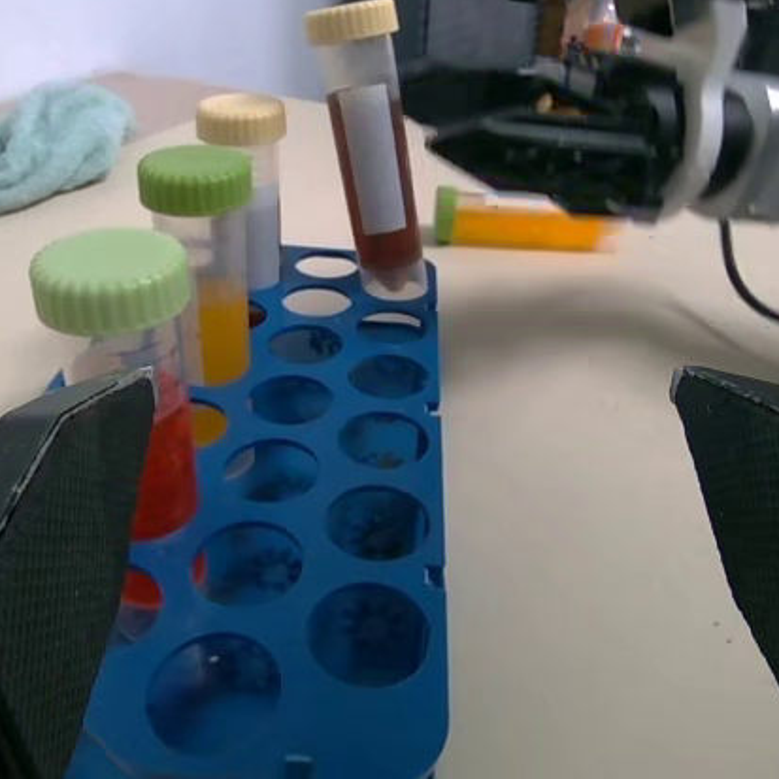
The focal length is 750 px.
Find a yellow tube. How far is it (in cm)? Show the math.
Location: (470, 221)
Opposite edges: (437, 213), (600, 240)
Size in pixels = sqrt((600 - 437)^2 + (240 - 213)^2) = 165 px
True size ≈ 10.3 cm
Distance = focal length * true size / size in pixels = 750 * 10.3 / 165 = 46.8 cm
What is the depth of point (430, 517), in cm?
20.0
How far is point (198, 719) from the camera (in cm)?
15.2
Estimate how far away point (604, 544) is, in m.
0.248
